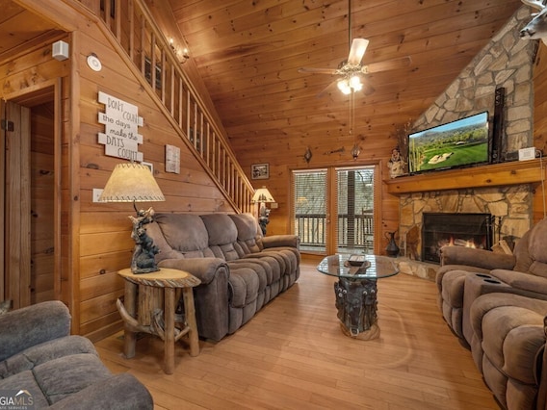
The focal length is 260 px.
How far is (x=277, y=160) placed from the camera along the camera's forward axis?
5429 millimetres

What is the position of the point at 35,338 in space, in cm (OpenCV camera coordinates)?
(-100, 56, 111)

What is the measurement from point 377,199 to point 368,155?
84 cm

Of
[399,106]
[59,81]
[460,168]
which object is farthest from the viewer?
[399,106]

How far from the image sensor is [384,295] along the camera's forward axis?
3086 mm

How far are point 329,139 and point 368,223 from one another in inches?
70.9

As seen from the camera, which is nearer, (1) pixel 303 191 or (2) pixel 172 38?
(2) pixel 172 38

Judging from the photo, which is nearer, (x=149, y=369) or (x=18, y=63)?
(x=149, y=369)

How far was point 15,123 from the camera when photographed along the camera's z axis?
239 cm

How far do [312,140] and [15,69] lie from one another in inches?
161

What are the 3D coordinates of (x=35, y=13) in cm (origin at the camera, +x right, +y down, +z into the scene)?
(-168, -135, 186)

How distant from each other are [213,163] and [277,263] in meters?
1.86

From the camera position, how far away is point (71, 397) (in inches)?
24.8

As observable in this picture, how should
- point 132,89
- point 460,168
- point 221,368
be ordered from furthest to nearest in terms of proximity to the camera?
point 460,168, point 132,89, point 221,368

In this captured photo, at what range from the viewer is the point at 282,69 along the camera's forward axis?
4.10 m

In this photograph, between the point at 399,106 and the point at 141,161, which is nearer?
the point at 141,161

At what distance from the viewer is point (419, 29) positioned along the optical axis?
3233 mm

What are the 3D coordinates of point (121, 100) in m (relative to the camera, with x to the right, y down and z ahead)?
(-1.39, -0.96, 2.41)

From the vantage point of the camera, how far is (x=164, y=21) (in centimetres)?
385

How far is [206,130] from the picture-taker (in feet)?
13.5

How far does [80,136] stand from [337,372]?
2.59 meters

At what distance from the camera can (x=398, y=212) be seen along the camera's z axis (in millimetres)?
4534

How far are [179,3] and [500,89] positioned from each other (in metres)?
4.51
